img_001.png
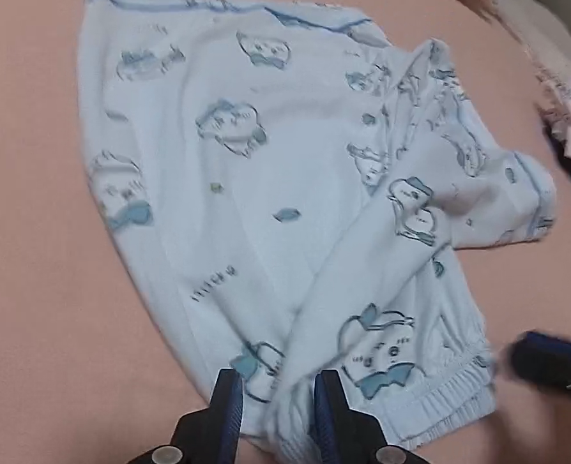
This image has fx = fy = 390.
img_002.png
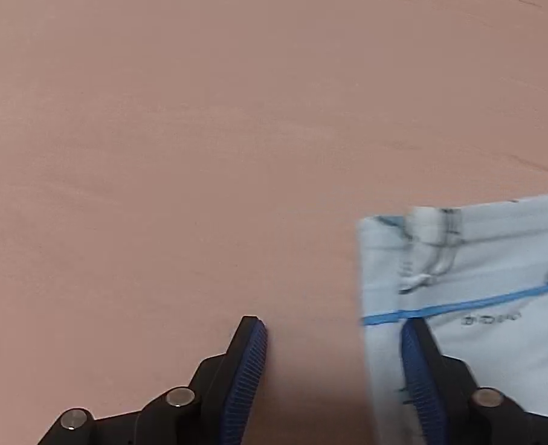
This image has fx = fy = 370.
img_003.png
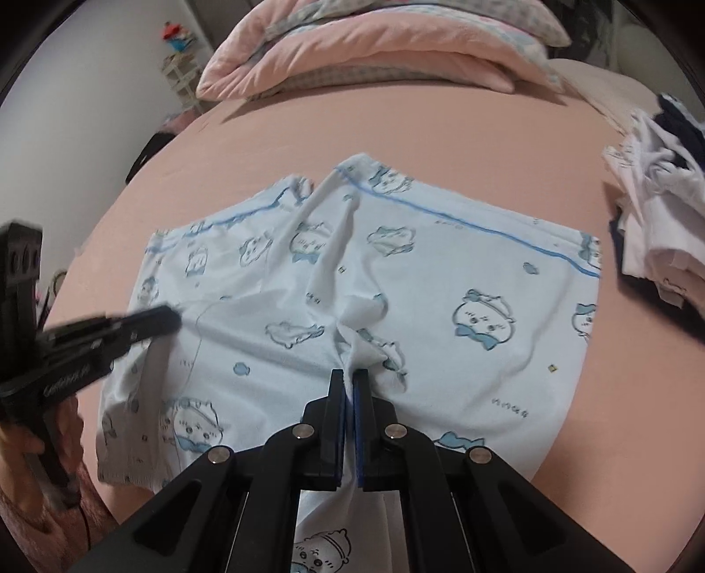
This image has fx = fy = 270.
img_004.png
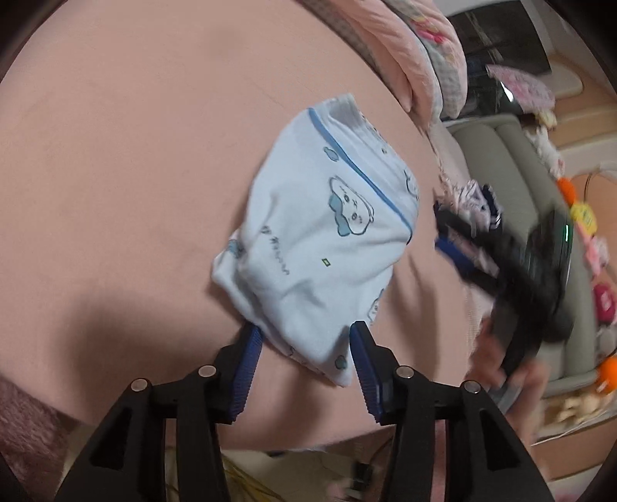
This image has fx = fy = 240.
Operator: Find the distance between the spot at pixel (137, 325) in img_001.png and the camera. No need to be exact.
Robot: 6 inches
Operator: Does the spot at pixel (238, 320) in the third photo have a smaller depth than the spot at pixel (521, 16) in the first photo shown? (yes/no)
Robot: yes
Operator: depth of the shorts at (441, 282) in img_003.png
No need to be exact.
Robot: 7 inches
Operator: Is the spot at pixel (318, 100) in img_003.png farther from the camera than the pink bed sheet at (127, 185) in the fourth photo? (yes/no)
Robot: yes
